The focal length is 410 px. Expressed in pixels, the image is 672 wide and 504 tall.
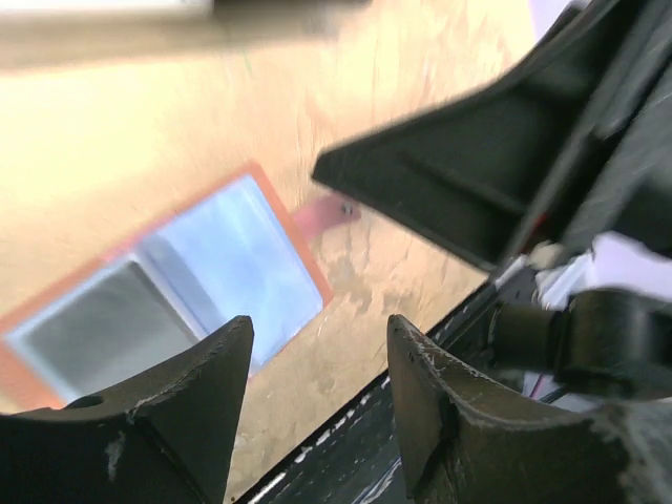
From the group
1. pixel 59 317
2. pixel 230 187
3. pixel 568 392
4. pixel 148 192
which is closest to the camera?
pixel 59 317

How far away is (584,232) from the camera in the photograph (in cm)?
13.6

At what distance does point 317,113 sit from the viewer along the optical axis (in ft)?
0.91

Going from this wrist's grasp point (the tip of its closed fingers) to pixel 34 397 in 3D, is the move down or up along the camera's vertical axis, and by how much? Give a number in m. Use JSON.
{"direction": "down", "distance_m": 0.036}

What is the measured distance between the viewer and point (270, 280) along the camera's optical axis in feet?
0.82

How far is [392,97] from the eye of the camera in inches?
12.84

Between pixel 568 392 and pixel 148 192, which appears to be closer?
pixel 148 192

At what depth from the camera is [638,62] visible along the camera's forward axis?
11.1 cm

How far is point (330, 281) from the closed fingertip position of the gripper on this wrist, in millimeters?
135

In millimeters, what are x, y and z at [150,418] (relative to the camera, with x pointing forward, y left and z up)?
(66, 31, -26)

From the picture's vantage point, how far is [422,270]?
0.35 meters

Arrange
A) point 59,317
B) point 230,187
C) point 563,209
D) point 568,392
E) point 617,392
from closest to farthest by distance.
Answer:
point 563,209, point 59,317, point 230,187, point 617,392, point 568,392

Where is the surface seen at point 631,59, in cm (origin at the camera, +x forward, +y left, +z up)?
(11.1, -8.0, 5.4)

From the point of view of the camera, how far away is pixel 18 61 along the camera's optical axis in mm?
172

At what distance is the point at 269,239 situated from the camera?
0.25 metres

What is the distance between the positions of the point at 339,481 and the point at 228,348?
0.22 metres

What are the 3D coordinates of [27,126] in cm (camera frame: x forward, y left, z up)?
(17.3, 13.5, 5.5)

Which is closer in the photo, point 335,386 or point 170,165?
point 170,165

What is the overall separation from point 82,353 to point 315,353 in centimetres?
13.7

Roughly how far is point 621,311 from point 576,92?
248 millimetres

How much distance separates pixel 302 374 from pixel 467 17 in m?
0.37

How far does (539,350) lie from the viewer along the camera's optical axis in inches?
13.75

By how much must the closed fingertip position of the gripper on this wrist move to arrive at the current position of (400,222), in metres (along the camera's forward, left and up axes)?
(0.007, -0.031, 0.038)

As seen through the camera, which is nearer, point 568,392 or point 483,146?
point 483,146

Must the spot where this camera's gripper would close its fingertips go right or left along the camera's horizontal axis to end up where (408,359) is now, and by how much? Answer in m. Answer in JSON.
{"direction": "right", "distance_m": 0.026}

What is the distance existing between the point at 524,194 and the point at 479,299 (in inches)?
10.92

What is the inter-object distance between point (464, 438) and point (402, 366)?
0.05 metres
